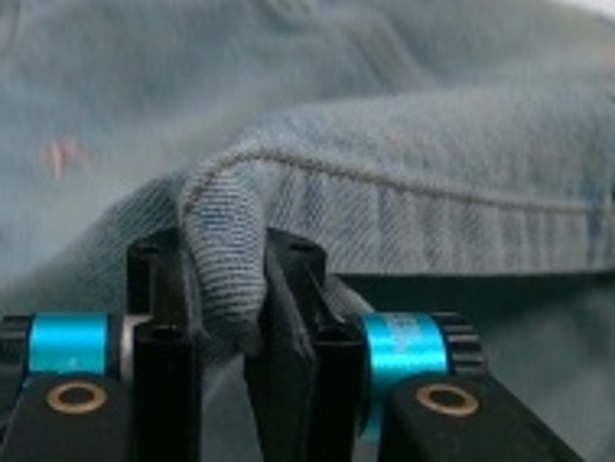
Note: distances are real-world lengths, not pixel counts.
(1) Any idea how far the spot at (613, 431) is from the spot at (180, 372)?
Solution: Around 6.9in
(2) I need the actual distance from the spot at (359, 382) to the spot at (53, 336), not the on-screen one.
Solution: Around 1.5in
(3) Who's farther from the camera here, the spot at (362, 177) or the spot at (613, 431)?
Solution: The spot at (613, 431)
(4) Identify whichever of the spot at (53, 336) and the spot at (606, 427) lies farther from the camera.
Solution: The spot at (606, 427)
